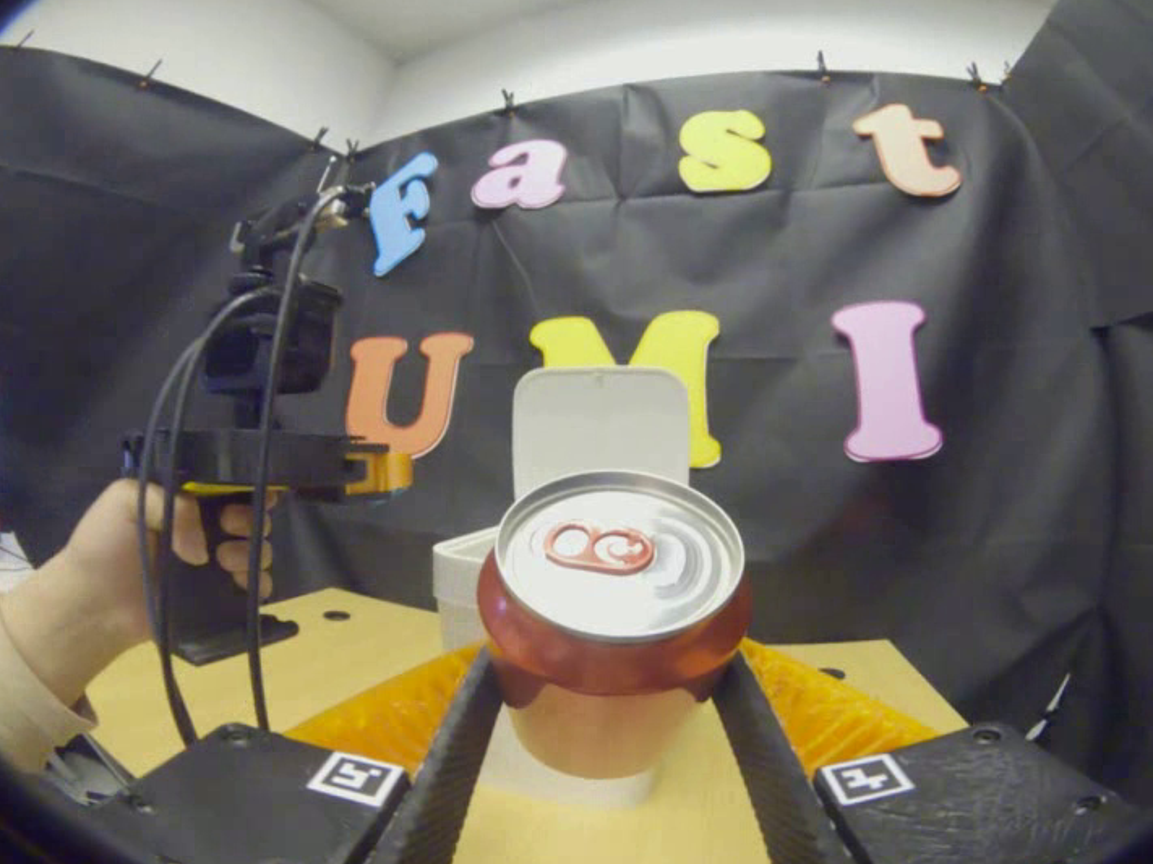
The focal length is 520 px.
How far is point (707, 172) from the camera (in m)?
0.937
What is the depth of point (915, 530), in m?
0.739
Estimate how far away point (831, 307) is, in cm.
82.7
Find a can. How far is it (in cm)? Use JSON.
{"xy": [613, 574], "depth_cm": 10.2}
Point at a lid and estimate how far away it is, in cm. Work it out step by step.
Pixel: (599, 420)
Opposite edges: (512, 433), (688, 427)
Span in pixels = sqrt((688 - 512)^2 + (433 - 427)^2) = 176 px
Physical span: about 18.9 cm
Distance from the camera = focal length * physical span / span in pixels = 520 * 18.9 / 176 = 55.8 cm
